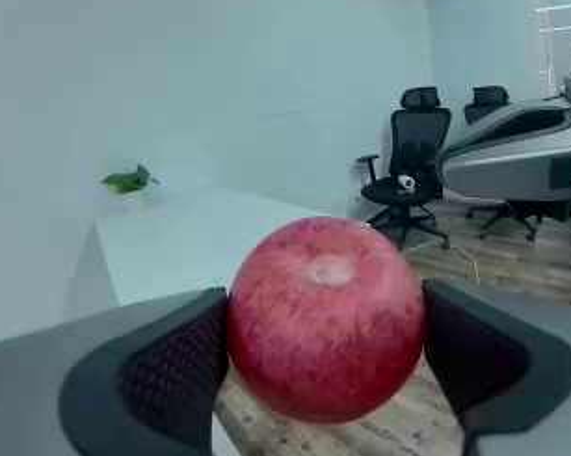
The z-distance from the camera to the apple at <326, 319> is 2.9 inches.
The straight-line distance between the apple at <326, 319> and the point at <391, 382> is 1.2 inches.
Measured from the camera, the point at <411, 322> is 3.1 inches away.
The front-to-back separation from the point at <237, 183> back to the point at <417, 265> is 12.3 inches.
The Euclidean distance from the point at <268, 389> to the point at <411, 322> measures 1.8 inches.
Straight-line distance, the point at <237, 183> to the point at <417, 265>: 51.4 inches.
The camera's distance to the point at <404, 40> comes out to 94.3 inches.
